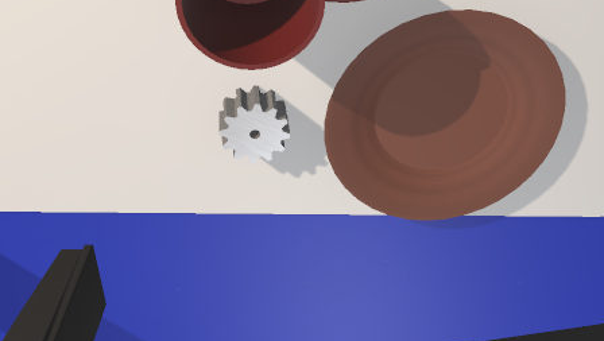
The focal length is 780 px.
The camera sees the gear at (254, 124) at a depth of 496 millimeters.
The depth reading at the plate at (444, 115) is 528 millimeters.
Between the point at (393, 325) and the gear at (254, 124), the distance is 247 millimeters.
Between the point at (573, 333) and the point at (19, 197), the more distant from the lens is the point at (573, 333).
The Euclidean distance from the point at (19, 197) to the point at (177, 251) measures 114 millimeters.
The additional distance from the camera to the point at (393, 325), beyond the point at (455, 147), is 108 millimeters.
